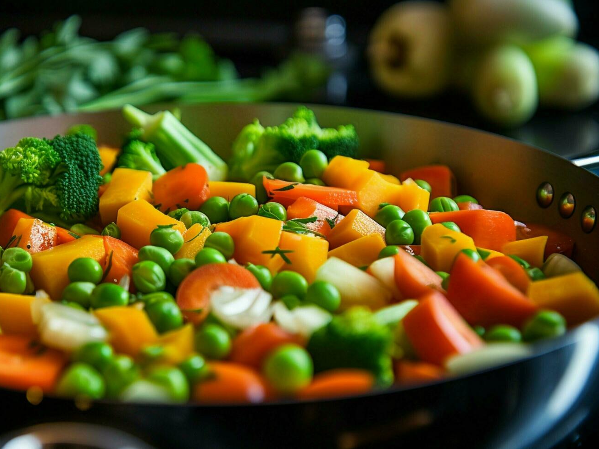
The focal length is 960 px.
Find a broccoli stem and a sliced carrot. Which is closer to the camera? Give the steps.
Broccoli stem: at (175, 141), depth: about 30.5 cm
Sliced carrot: at (8, 362), depth: about 19.4 cm
Comparison: 19.4 < 30.5
Closer to the camera: sliced carrot
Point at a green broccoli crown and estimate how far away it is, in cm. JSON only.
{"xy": [354, 345], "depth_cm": 18.9}
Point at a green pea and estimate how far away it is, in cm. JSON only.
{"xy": [288, 368], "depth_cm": 18.6}
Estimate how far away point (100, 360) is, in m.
0.19
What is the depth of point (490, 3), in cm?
38.5
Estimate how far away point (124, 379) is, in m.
0.19
